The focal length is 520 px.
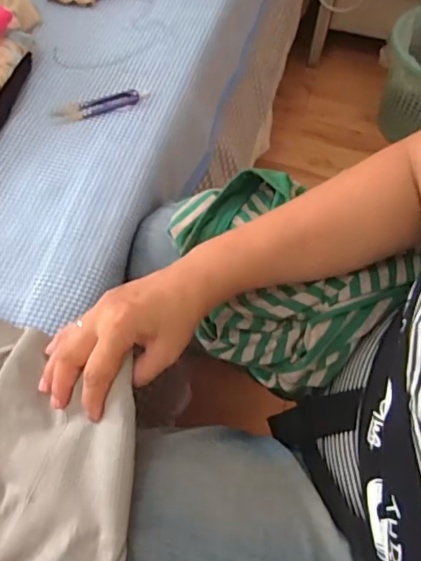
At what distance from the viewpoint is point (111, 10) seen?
0.656 meters

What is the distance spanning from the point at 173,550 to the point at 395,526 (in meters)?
0.170

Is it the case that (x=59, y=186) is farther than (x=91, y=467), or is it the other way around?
(x=59, y=186)

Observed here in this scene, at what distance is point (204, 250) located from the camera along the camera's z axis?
42.0 cm

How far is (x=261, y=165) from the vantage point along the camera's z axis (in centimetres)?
118.7

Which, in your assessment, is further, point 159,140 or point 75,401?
point 159,140

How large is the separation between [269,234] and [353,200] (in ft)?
0.240

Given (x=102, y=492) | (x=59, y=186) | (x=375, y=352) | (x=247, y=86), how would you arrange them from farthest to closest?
(x=247, y=86) > (x=59, y=186) > (x=375, y=352) > (x=102, y=492)

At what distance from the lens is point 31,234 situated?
52.2cm

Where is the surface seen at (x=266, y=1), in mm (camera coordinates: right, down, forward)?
(99, -491, 877)

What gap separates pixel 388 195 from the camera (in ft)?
1.339

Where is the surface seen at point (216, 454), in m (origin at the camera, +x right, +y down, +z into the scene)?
(0.006, 0.150, 0.457)

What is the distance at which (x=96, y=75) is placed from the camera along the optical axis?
2.005 feet

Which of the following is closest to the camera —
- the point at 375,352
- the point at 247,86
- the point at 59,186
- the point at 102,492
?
the point at 102,492

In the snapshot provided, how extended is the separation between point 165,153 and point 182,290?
0.262 m

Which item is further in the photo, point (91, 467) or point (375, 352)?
point (375, 352)

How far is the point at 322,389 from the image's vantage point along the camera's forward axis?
461 millimetres

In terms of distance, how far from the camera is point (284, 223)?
1.375 feet

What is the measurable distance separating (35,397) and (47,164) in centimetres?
25.5

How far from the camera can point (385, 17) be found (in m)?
1.162

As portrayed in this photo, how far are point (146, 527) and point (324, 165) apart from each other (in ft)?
3.317

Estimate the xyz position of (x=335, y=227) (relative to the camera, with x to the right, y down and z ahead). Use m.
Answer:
(0.102, -0.043, 0.414)

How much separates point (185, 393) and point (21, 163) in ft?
1.377
